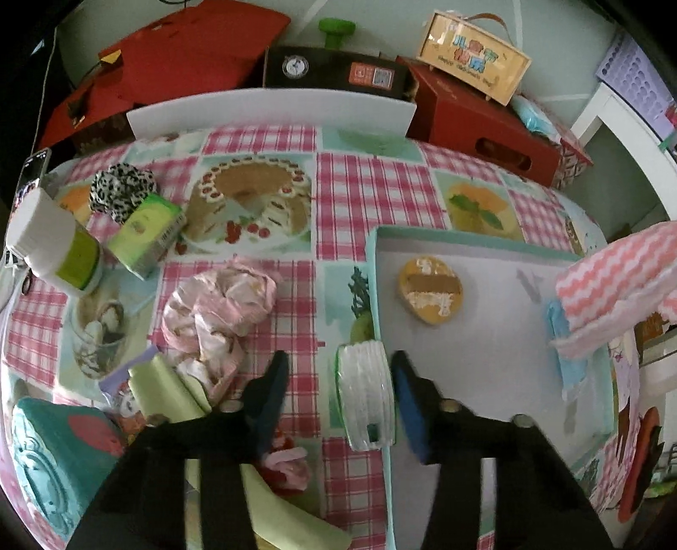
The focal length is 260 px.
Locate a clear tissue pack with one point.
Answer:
(366, 394)

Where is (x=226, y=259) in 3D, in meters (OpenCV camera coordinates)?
(-0.083, -0.024, 0.181)

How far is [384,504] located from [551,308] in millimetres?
231

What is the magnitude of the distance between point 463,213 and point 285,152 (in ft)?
0.621

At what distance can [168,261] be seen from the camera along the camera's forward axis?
174 mm

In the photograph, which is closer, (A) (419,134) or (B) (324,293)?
(B) (324,293)

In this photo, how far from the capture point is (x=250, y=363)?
0.155 m

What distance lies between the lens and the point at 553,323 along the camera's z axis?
0.190m

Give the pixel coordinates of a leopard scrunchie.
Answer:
(121, 191)

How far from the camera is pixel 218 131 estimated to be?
0.231m

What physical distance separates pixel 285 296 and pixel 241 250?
1.99 inches

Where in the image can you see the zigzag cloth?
(614, 279)

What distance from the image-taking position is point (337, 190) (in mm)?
220

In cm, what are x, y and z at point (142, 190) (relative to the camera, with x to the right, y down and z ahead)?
(-17.9, -9.3, 17.7)

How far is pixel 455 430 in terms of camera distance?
0.221 ft

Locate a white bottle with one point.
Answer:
(51, 241)

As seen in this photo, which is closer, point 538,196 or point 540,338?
point 540,338

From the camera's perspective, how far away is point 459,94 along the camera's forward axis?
31.2 centimetres

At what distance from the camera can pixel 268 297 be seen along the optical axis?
15.7 cm

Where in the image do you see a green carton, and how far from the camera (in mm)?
[146,233], 155 mm

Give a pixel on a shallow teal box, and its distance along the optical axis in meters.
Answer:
[466, 248], 0.200 meters

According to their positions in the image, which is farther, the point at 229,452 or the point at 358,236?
the point at 358,236

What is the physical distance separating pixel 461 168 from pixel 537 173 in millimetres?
287
